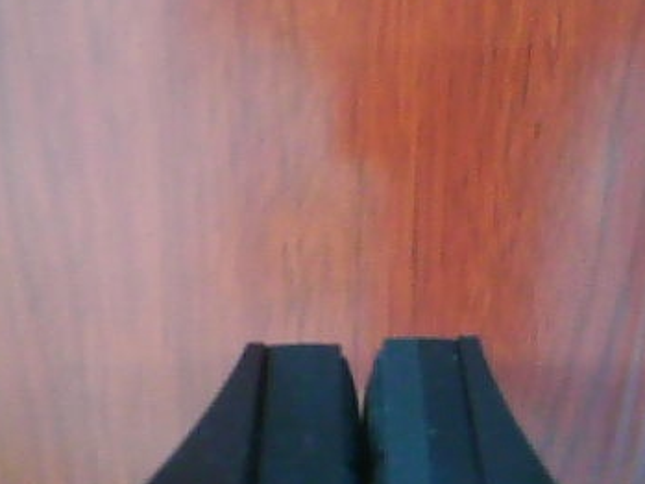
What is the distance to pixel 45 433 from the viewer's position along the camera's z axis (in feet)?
0.635

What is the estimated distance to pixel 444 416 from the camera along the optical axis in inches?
3.74

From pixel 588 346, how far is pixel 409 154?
0.168 ft

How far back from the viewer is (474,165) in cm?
16.1

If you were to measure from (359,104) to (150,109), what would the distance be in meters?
0.037

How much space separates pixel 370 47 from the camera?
15.3 centimetres

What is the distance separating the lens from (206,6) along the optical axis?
152 mm

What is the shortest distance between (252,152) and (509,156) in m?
0.046

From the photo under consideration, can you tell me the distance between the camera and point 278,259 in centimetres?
17.2

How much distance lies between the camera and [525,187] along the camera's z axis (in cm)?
16.1

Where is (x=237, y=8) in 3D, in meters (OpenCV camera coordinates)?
(-0.014, -0.039, 0.151)

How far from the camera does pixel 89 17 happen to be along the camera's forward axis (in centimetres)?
15.5

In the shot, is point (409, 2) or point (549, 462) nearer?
point (409, 2)

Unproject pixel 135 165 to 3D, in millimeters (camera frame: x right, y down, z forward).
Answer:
(-34, -14, 166)

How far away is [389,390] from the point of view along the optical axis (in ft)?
0.323

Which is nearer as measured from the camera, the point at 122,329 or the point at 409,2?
the point at 409,2

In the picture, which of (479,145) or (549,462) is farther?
(549,462)

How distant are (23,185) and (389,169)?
6.7cm

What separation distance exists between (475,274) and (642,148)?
0.123 feet

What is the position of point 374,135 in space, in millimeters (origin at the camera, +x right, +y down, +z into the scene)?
(9, -19, 160)
